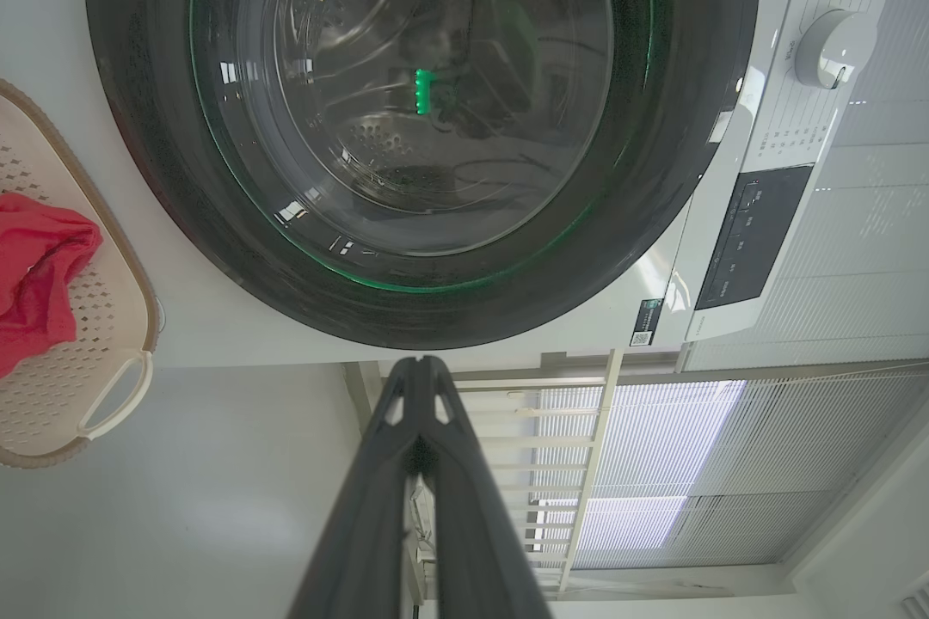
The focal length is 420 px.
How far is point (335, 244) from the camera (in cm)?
42.3
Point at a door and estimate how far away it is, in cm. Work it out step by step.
Pixel: (152, 171)
Edges: (142, 174), (702, 174)
Apparent size = 702 - 142 = 560 px
Physical size ~ 47.8 cm
Distance = focal length * physical size / apparent size = 420 * 47.8 / 560 = 35.9 cm
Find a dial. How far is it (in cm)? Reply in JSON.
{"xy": [830, 43], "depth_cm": 32.3}
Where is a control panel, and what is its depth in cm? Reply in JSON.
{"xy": [744, 232], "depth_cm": 43.9}
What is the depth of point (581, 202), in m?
0.38
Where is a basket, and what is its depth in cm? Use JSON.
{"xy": [117, 257], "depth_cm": 45.2}
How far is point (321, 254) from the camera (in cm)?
41.8
